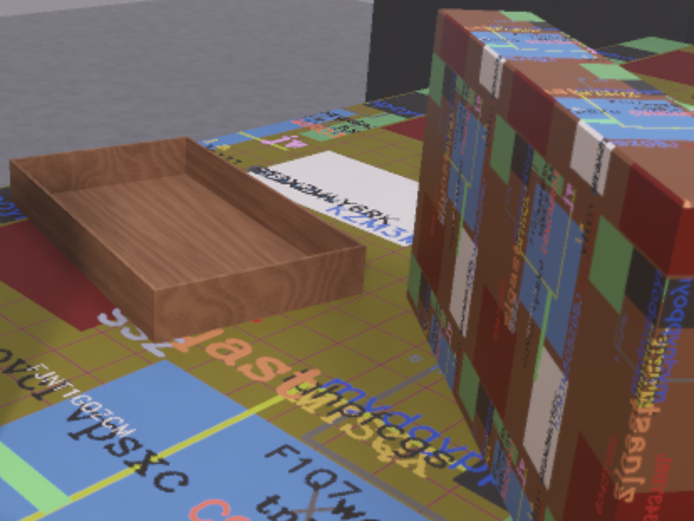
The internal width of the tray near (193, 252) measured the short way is 84 mm.
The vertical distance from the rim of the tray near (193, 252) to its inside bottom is 18 mm.
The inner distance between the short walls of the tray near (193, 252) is 142 mm.
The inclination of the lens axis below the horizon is 24°.
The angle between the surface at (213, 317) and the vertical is 0°.
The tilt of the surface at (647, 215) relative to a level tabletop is 90°.
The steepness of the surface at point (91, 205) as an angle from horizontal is 0°.
